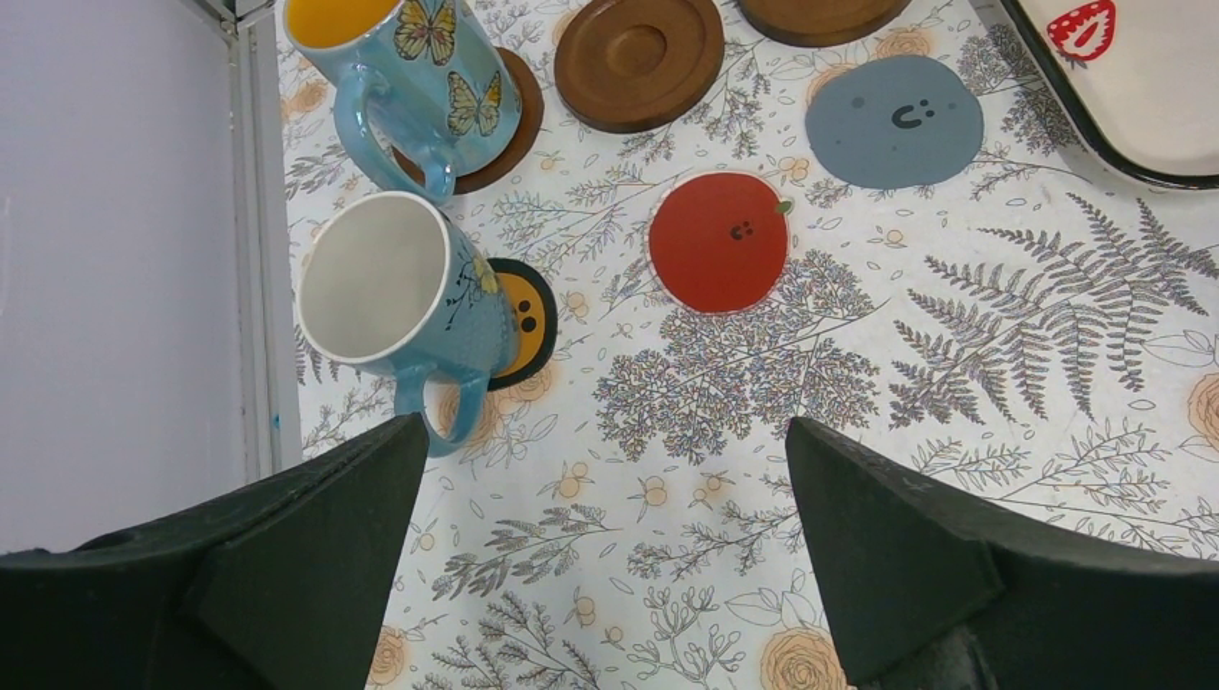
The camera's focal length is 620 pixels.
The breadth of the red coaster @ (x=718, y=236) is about 8 centimeters.
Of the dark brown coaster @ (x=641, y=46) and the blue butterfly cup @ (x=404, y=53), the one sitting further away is the dark brown coaster.
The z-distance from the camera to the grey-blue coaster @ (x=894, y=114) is 34 centimeters.
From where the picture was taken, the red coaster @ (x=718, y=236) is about 35 centimeters away.
